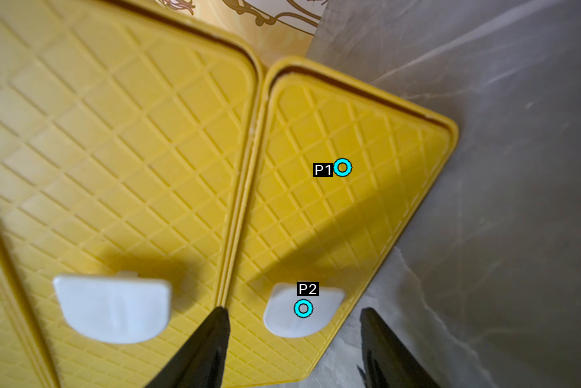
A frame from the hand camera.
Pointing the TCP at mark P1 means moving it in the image up.
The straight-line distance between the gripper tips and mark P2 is 0.7 cm.
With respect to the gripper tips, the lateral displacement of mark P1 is 1.8 cm right.
